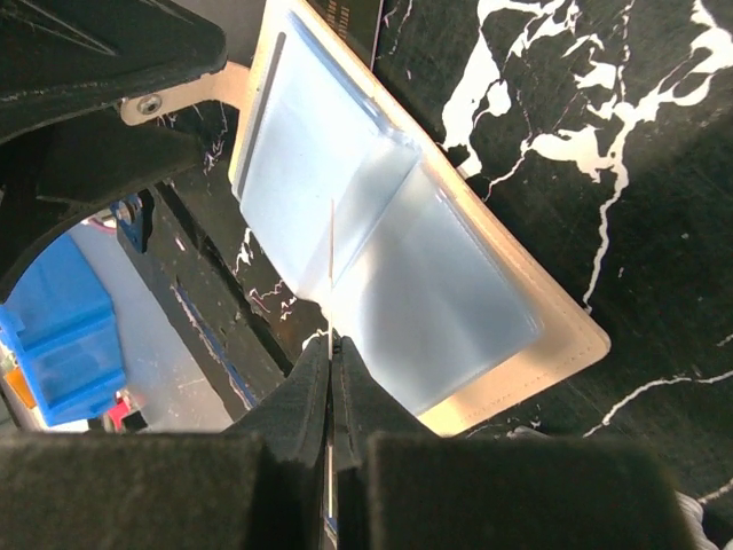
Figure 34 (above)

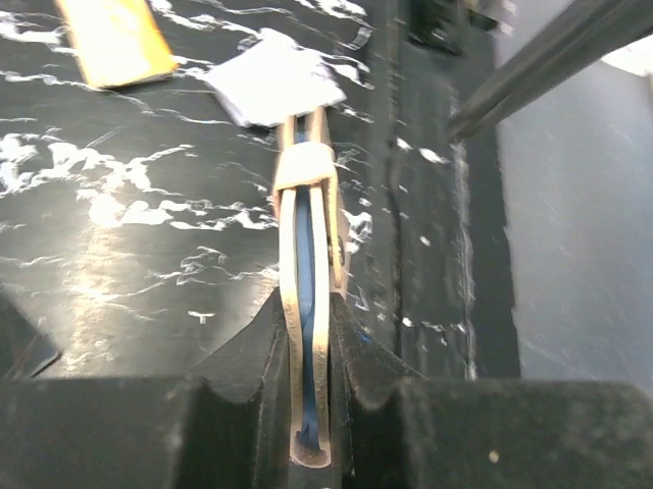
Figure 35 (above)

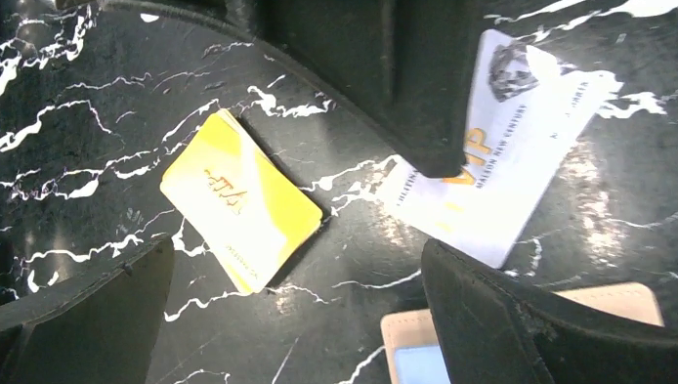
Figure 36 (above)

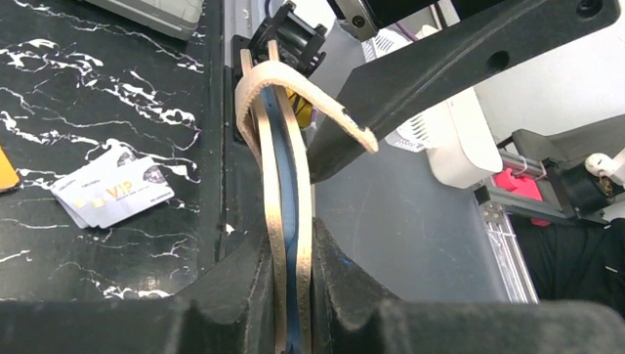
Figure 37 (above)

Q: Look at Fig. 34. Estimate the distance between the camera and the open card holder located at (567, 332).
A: 137 millimetres
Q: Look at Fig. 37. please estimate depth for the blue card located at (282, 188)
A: 111 millimetres
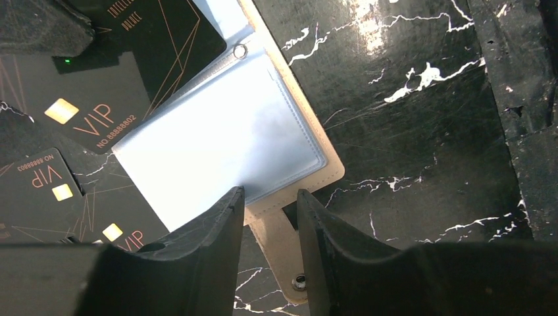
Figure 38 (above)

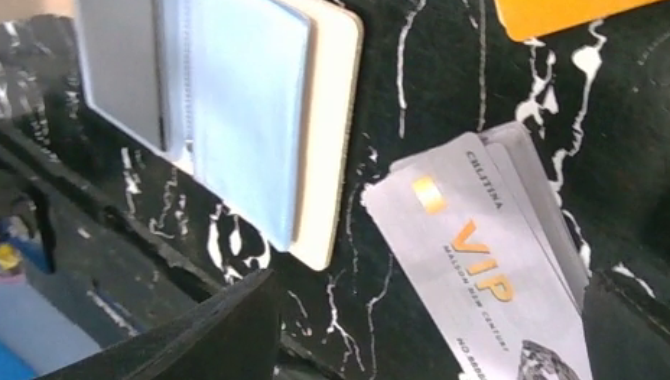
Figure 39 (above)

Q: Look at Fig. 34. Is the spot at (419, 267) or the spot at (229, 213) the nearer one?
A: the spot at (419, 267)
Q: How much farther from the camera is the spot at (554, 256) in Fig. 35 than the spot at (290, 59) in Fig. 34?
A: 289 millimetres
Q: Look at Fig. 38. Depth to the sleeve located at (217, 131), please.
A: 144 millimetres
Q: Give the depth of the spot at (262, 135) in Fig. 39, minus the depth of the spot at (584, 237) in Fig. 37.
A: -709 millimetres
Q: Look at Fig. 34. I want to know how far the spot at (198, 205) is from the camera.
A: 293 millimetres
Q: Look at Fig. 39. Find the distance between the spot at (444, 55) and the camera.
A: 176 millimetres
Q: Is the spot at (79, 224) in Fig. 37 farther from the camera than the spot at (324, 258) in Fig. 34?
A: yes
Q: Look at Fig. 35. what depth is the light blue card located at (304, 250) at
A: 117 millimetres
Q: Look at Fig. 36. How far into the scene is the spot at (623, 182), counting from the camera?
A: 178 millimetres
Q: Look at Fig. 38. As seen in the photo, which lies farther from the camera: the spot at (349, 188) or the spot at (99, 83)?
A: the spot at (349, 188)
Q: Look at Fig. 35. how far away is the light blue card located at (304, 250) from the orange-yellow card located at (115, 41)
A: 314 millimetres
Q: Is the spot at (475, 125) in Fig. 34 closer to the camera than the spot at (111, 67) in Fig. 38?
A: no
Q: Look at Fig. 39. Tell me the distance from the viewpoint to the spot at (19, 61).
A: 372 millimetres
